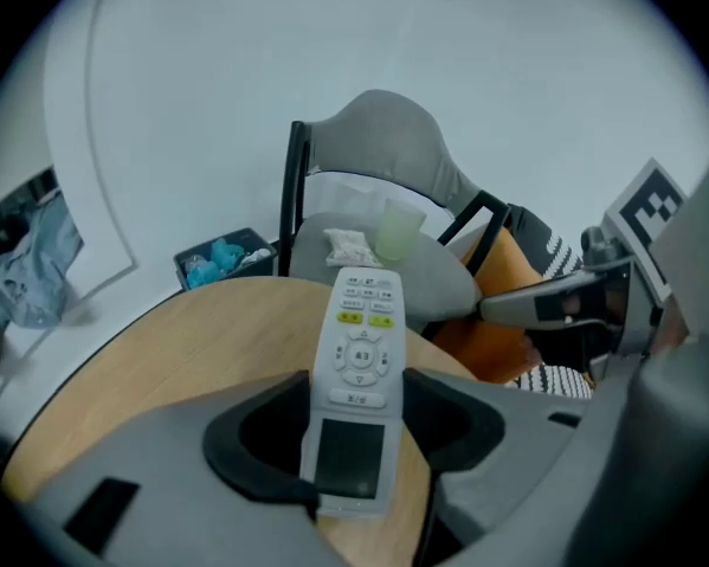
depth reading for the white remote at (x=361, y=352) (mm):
98
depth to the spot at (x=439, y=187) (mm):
501
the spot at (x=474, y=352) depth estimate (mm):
305
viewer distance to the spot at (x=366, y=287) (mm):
114
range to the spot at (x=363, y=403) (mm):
86
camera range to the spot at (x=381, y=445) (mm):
74
